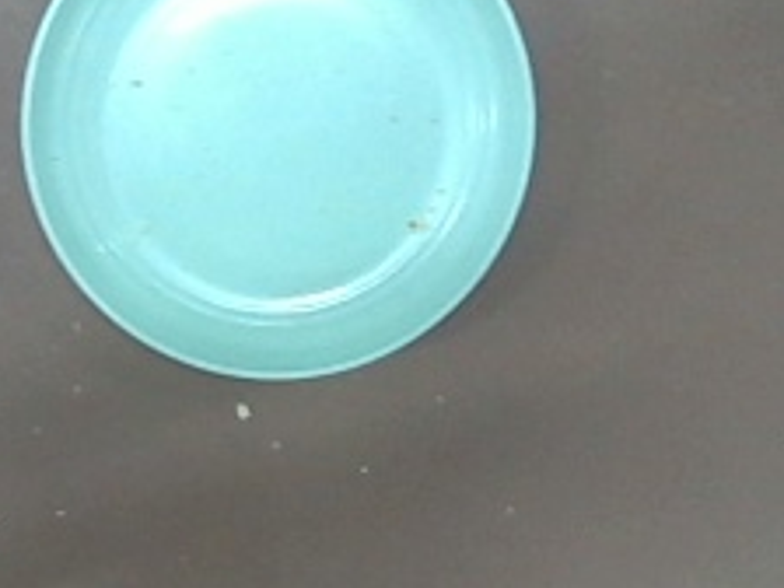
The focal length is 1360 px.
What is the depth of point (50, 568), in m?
0.579
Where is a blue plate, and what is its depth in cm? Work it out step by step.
Pixel: (278, 85)
Edge pixels: (22, 120), (533, 120)
Size in pixels = 533 - 22 = 511 px
Physical size ≈ 19.9 cm
Depth = focal length × physical size / size in pixels = 1360 × 19.9 / 511 = 53.0 cm
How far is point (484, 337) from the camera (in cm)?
56.9
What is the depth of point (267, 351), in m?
0.551
